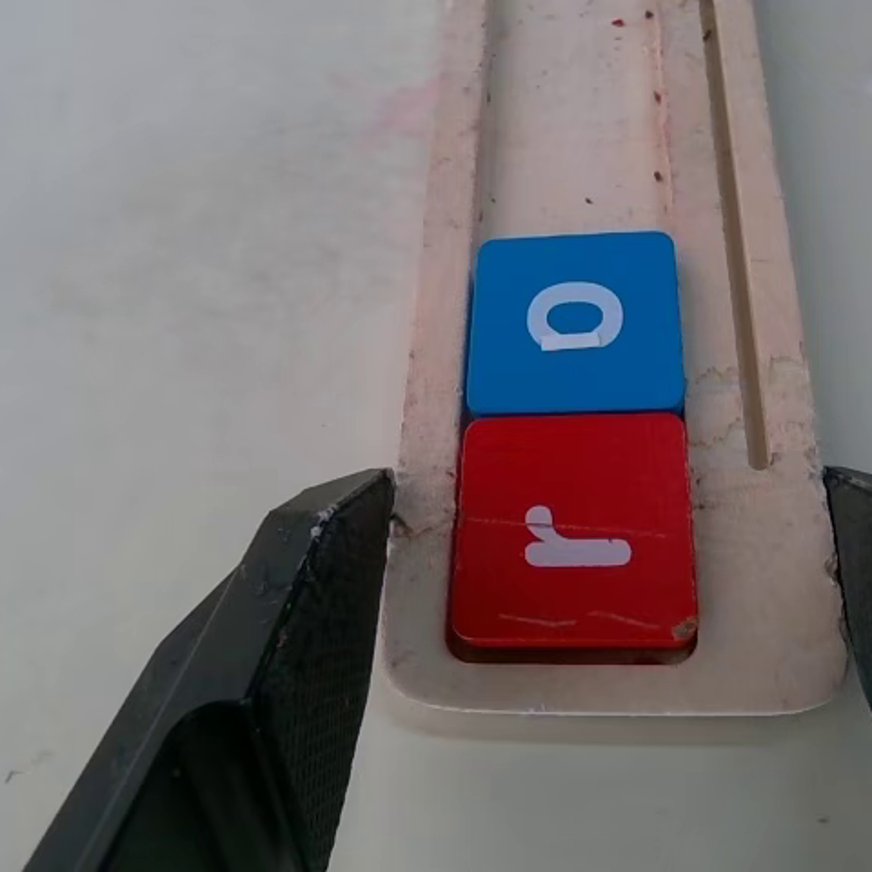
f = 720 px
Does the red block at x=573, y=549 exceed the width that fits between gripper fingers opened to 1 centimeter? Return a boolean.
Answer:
True
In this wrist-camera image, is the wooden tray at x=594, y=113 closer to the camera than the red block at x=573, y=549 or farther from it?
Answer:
Farther.
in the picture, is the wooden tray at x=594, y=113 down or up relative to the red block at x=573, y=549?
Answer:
Up.
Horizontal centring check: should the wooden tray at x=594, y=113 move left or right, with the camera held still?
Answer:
Left.
